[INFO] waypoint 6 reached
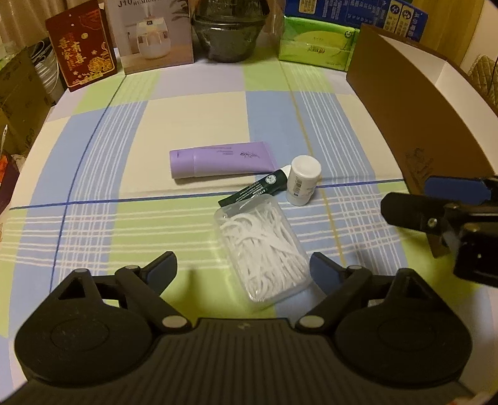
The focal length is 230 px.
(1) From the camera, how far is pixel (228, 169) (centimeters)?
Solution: 22.7 cm
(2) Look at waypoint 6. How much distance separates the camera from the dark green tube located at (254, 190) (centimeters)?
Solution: 22.4 cm
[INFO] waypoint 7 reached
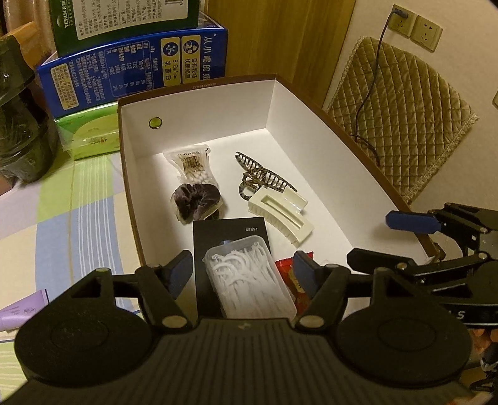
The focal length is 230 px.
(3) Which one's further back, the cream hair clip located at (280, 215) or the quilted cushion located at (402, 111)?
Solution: The quilted cushion
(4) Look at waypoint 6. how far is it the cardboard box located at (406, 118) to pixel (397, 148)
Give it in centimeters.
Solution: 4.3 cm
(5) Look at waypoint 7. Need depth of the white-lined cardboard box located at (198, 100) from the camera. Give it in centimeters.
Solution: 31.2 cm
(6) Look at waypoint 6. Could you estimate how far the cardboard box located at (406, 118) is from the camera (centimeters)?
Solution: 23.1 cm
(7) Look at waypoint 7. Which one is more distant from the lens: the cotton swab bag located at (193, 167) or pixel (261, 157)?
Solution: Pixel (261, 157)
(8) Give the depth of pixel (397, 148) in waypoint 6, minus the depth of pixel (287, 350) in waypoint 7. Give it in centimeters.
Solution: 20.9 cm
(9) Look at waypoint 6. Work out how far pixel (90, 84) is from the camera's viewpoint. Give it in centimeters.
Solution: 33.2 cm
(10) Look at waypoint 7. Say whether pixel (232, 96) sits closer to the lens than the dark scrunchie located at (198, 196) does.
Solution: No
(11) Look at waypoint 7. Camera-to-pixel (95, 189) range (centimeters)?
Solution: 30.5 cm
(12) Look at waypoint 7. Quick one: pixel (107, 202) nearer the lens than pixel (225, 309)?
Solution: No
